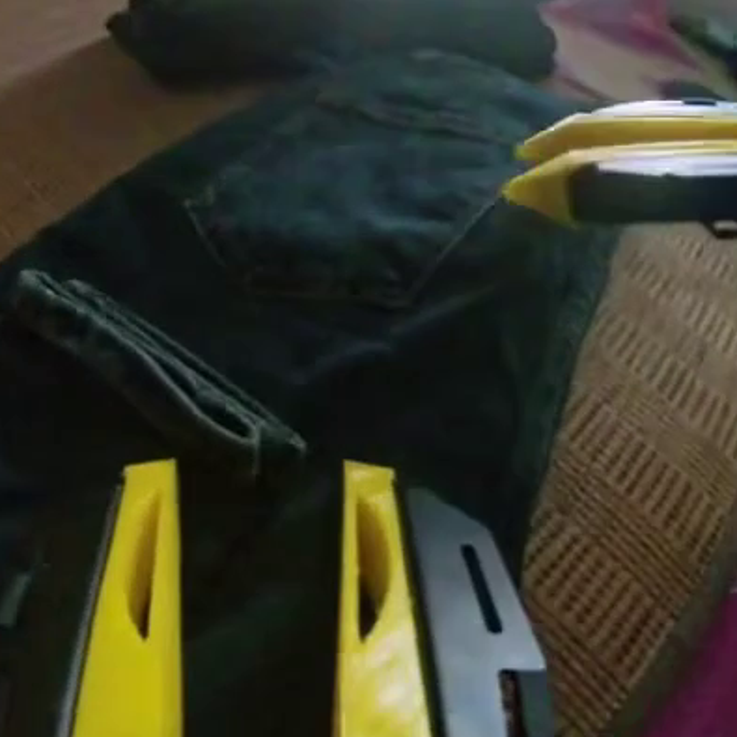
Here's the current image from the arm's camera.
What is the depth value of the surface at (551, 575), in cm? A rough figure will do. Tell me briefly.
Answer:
The camera is separated from the surface at (551, 575) by 22 centimeters.
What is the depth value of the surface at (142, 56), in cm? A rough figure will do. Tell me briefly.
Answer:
The camera is separated from the surface at (142, 56) by 54 centimeters.
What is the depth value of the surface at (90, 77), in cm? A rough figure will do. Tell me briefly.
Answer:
The camera is separated from the surface at (90, 77) by 53 centimeters.
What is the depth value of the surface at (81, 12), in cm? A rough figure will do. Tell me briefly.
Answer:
The camera is separated from the surface at (81, 12) by 73 centimeters.
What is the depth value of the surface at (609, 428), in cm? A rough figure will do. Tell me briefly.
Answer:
The camera is separated from the surface at (609, 428) by 27 centimeters.
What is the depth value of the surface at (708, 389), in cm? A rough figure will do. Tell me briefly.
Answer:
The camera is separated from the surface at (708, 389) by 29 centimeters.
